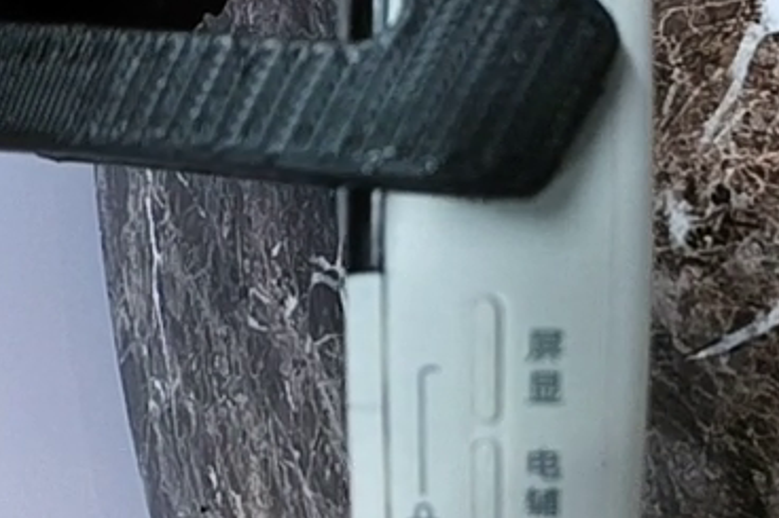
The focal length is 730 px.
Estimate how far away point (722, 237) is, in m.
0.191
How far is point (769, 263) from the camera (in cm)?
18.1
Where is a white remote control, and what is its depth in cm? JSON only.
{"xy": [496, 324], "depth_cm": 5.5}
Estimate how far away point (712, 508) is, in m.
0.192
